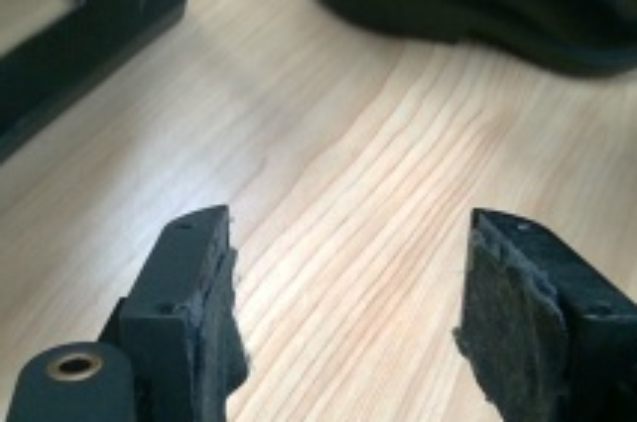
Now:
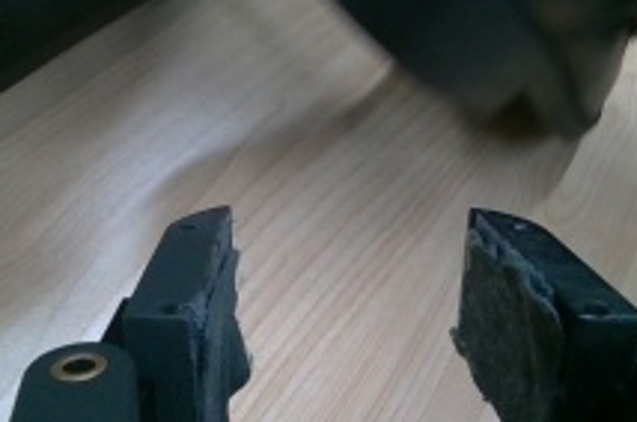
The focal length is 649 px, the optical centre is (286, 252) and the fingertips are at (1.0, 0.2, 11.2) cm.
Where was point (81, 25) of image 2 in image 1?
[58, 102]
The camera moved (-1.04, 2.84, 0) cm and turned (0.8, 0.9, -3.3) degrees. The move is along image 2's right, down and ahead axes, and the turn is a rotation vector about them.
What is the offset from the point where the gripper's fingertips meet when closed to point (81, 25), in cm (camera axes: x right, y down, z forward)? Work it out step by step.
In image 1: (58, 102)
Lens distortion: small
Without the rotation = (58, 102) rotated by (-0.8, -0.9, 3.3) degrees = (56, 98)
Parallax in y = 98 − 25 = 73 px
Pixels from centre = 98 − 252 = -154 px
Depth = (focal length × move down − pixels from centre × move ahead) ÷ parallax = (649 × 2.84 − (-154) × 0) ÷ 73 = (1843.16 − 0) ÷ 73 = 1843.16 ÷ 73 = 25.2 cm
Right of the camera = (x − centre x) × depth ÷ focal length = (81 − 286) × 25.2 ÷ 649 = -8.0 cm
Down from the camera = (y − centre y) × depth ÷ focal length = (25 − 252) × 25.2 ÷ 649 = -8.8 cm
From the fingertips = (right, down, depth) − fingertips = (-8.0, -8.8, 25.2) − (1.0, 0.2, 11.2) = (-9.0, -9.0, 14.0) cm
If I closed now, would that point be between the fingertips? no
